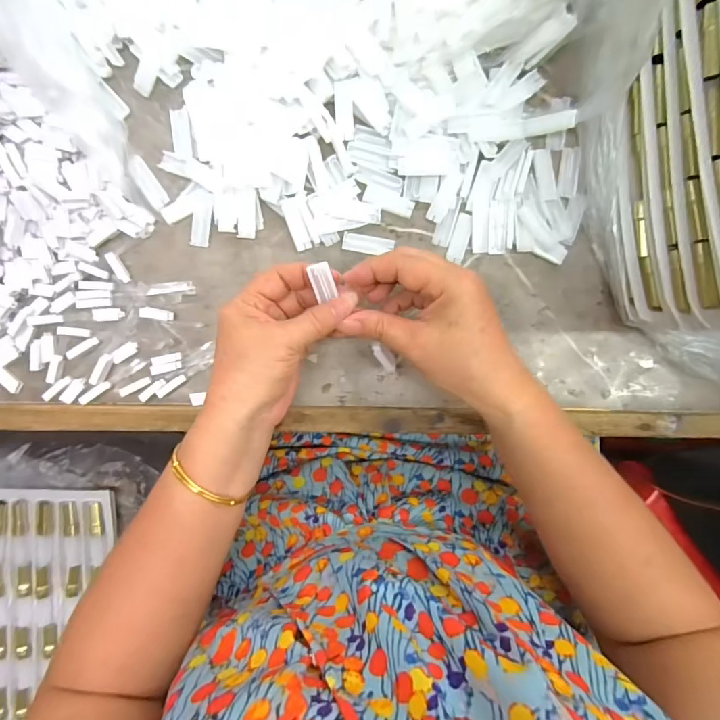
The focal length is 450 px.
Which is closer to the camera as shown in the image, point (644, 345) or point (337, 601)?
point (337, 601)

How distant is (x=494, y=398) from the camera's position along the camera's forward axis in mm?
280

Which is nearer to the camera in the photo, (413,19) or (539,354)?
(413,19)

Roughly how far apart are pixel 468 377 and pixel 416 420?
86mm

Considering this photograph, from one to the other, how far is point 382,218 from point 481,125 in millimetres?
100

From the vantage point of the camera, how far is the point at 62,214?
344mm

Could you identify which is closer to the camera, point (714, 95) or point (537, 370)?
point (714, 95)

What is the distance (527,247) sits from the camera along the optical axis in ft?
1.201

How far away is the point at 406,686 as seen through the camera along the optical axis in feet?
0.664

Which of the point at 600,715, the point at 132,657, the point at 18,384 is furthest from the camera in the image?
the point at 18,384

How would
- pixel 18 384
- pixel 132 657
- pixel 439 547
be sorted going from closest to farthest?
1. pixel 132 657
2. pixel 439 547
3. pixel 18 384

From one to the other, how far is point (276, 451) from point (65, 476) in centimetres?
31.7

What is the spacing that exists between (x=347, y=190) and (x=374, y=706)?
33.7cm

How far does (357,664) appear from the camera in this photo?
0.741 ft

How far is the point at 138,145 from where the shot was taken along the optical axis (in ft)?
1.205

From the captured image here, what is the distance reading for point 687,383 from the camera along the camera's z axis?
387mm

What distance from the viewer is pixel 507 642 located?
0.224 m

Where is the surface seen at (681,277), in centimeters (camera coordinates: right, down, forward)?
(20.8, -5.3, 30.3)

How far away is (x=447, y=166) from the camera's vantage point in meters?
0.365

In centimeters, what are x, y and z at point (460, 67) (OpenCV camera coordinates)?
(7.6, -22.1, 34.8)

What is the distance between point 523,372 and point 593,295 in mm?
141

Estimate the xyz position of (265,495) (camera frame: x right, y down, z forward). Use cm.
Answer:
(-8.9, 12.8, 41.9)

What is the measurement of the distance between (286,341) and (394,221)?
158 millimetres
